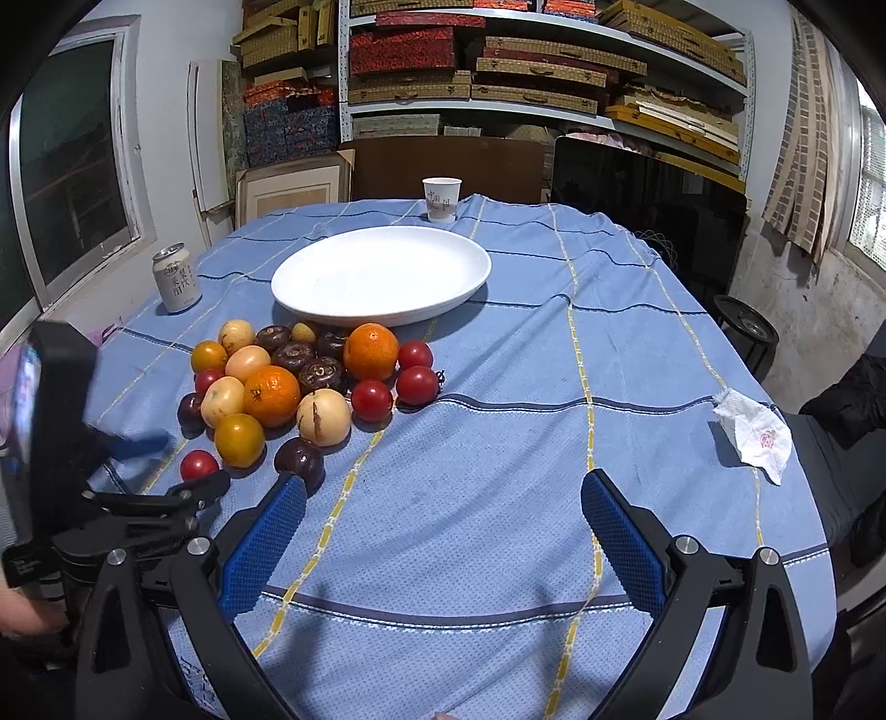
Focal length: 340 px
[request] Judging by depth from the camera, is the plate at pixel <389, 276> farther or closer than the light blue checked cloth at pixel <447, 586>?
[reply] farther
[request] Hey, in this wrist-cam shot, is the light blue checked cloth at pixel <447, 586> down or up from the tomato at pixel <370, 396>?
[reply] down
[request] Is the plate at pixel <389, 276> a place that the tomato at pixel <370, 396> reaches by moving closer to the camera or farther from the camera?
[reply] farther
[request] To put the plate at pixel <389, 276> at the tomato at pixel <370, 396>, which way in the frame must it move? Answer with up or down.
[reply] down
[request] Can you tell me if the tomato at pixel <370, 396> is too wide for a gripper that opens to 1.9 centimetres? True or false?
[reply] true
